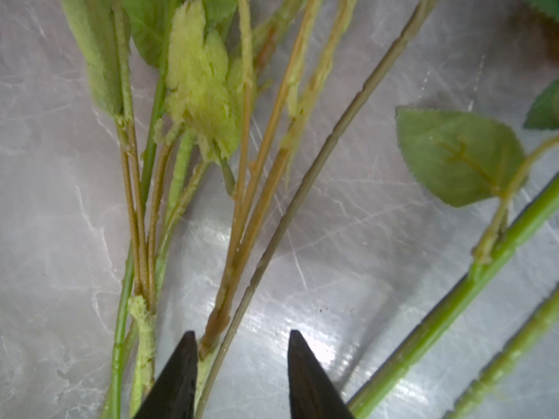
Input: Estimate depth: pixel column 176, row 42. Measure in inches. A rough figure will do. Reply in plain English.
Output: The z-distance from the camera to pixel column 176, row 42 is 4 in.
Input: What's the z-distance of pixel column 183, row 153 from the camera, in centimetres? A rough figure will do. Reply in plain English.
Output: Pixel column 183, row 153 appears at a camera distance of 12 cm.
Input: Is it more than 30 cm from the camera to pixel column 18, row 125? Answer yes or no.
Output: no
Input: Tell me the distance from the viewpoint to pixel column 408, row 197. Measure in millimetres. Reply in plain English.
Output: Measured from the camera, pixel column 408, row 197 is 132 mm away.
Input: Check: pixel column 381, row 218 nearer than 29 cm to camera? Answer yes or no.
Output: yes
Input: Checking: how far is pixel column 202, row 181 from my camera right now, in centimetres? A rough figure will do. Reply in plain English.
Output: Pixel column 202, row 181 lies at roughly 14 cm from the camera.
